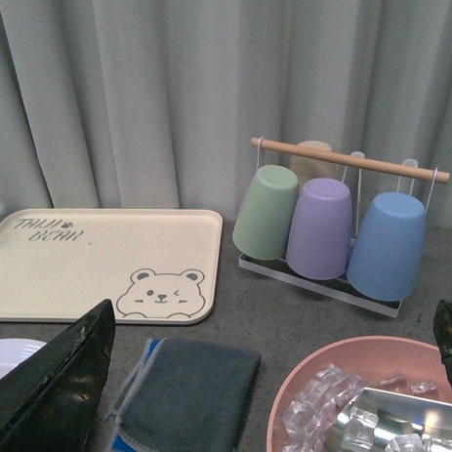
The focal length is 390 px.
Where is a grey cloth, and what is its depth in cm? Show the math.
Position in the image: (181, 403)
Edge pixels: (121, 392), (245, 401)
Size in the image = √((245 − 121)² + (401 − 392)²) = 124 px
Actual size ≈ 12.3 cm
Depth = focal length × actual size / size in the image = 390 × 12.3 / 124 = 38.7 cm
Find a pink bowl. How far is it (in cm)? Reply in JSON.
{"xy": [376, 358], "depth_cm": 33.2}
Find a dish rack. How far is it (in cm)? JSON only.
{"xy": [337, 288], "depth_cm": 50.3}
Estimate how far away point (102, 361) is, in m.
0.092
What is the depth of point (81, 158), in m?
0.653
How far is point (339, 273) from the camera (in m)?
0.466
